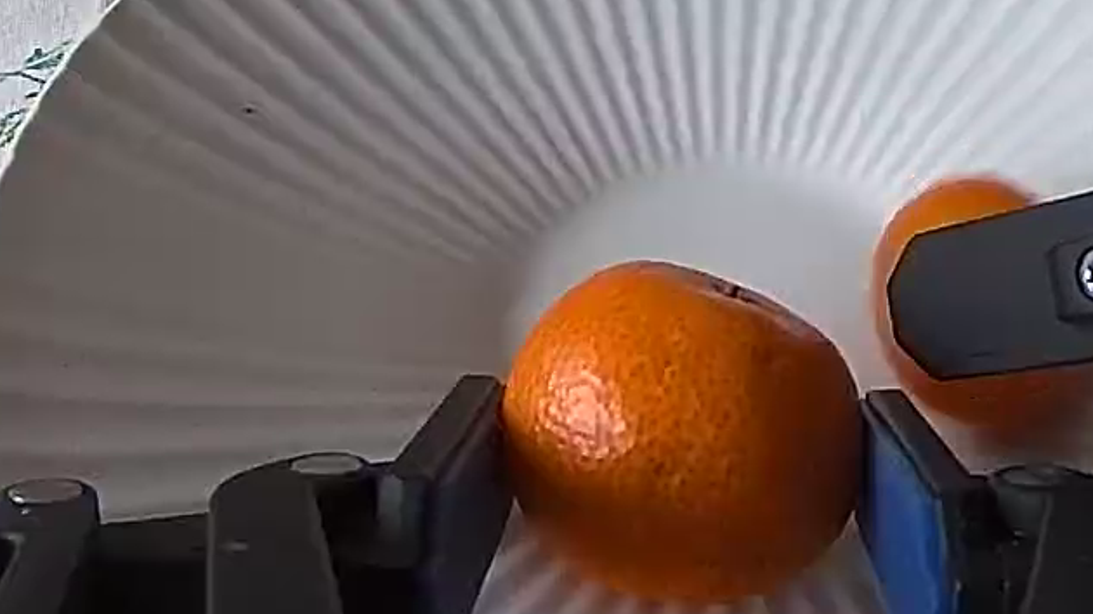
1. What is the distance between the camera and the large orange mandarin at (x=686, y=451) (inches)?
The large orange mandarin at (x=686, y=451) is at a depth of 5.0 inches.
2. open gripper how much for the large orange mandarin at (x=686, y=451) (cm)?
For the large orange mandarin at (x=686, y=451), the width is 3.9 centimeters.
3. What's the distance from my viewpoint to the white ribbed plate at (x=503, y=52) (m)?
From where the picture was taken, the white ribbed plate at (x=503, y=52) is about 0.219 meters away.
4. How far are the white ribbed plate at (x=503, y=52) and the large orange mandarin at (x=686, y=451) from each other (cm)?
The actual distance between the white ribbed plate at (x=503, y=52) and the large orange mandarin at (x=686, y=451) is close to 10.6 centimeters.
